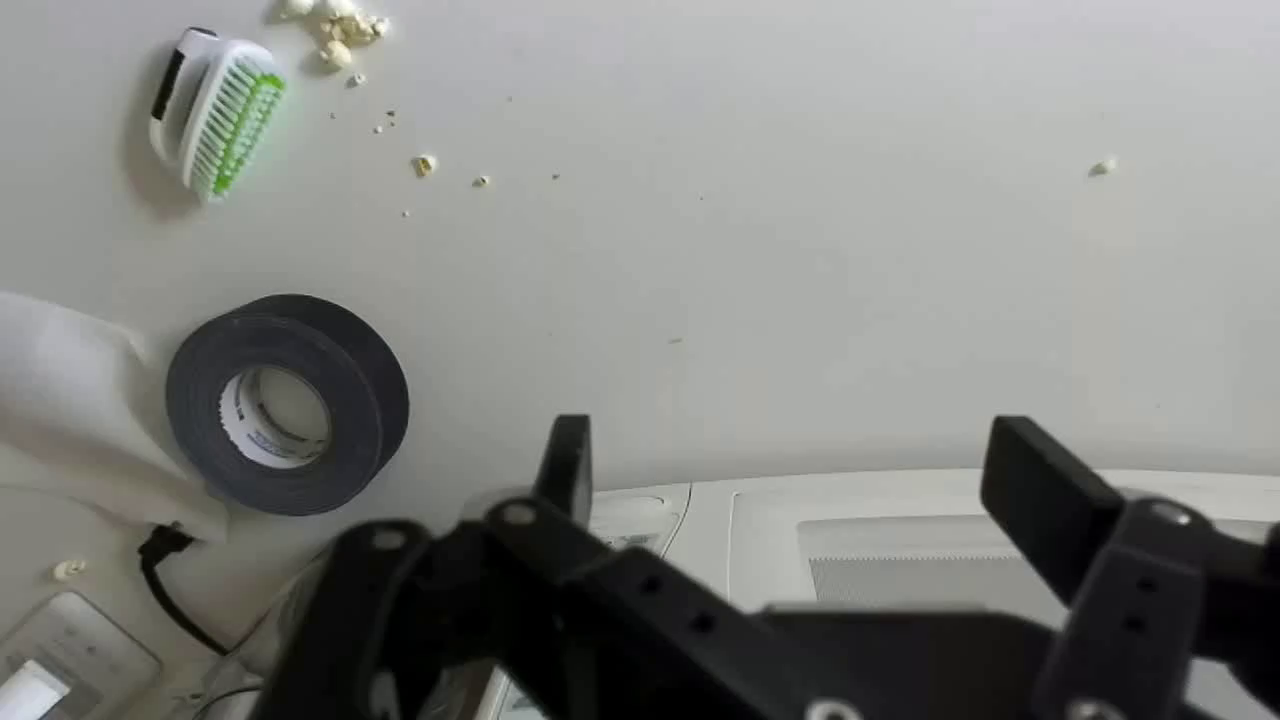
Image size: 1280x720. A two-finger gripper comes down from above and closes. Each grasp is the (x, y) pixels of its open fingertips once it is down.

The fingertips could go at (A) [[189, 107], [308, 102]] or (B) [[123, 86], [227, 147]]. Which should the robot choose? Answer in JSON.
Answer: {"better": "A", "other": "finger_hits_object"}

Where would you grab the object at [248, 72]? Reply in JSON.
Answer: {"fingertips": [[186, 81], [296, 149]]}

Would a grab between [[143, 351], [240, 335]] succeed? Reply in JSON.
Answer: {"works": false, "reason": "finger_hits_object"}

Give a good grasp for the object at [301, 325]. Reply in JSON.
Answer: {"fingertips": [[210, 306], [272, 375]]}

